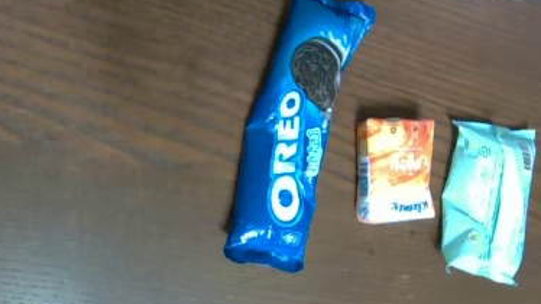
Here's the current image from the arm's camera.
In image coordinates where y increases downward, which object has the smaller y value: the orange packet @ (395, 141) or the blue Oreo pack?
the blue Oreo pack

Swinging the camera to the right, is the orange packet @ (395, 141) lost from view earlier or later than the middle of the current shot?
later

